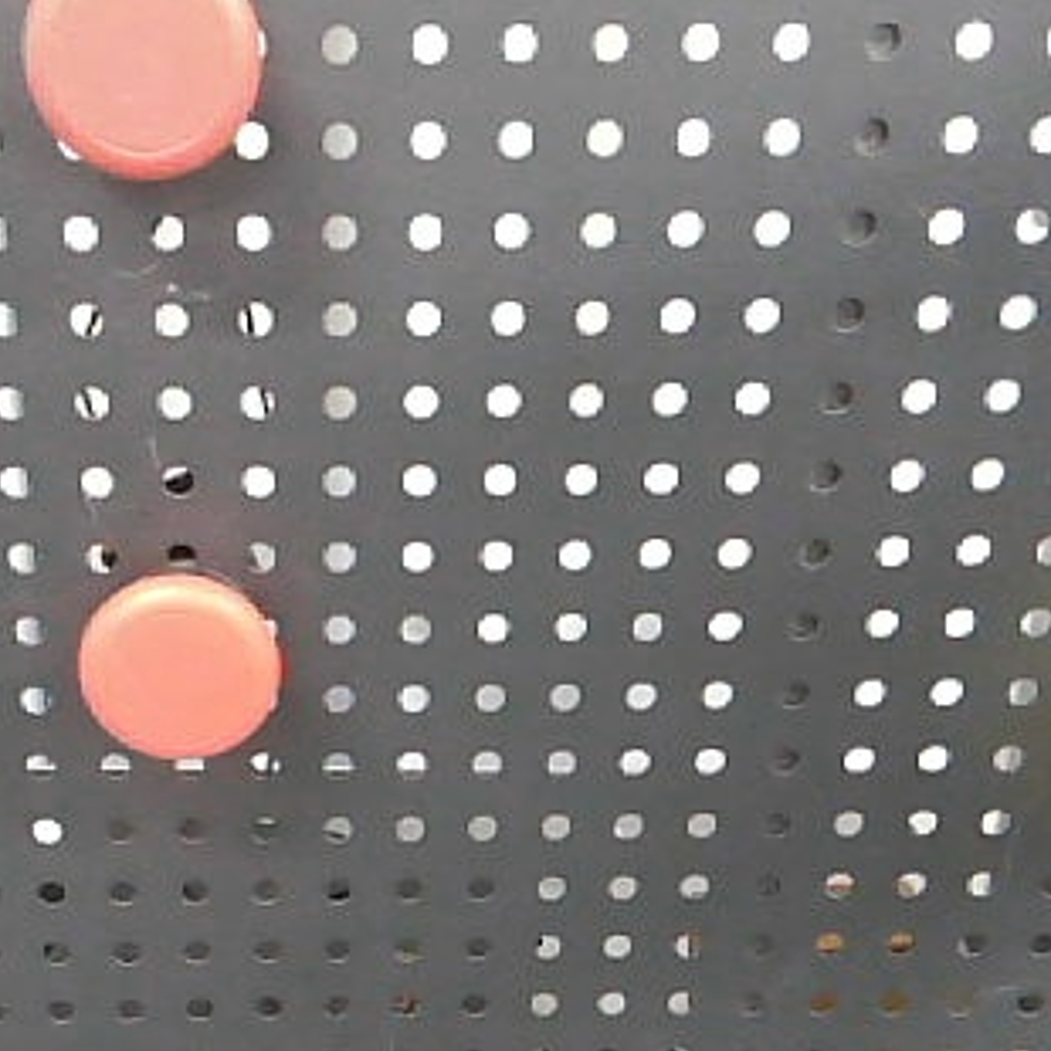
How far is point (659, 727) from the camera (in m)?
0.349
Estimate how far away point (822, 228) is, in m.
0.307
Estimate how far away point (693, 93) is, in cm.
29.8
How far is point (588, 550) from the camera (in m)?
0.332
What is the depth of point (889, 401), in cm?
32.2
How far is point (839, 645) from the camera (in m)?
0.344
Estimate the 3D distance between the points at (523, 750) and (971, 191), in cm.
13.6
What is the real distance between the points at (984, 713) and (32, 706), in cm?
20.1
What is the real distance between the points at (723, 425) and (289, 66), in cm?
10.5
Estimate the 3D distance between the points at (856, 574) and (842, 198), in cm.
7.4
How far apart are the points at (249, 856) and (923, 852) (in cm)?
14.9
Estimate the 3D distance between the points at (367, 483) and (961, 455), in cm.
11.6
